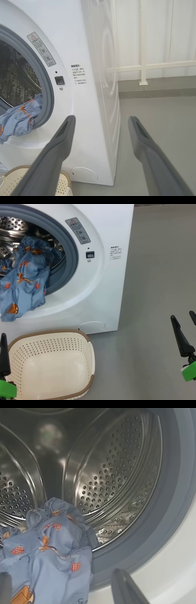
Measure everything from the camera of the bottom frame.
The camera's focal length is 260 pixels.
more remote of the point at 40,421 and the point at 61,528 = The point at 40,421
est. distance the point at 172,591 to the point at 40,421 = 449 mm
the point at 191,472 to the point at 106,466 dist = 377 mm
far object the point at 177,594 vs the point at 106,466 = The point at 106,466
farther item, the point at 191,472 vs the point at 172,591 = The point at 172,591
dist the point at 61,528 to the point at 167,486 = 165 mm
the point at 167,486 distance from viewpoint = 340 mm
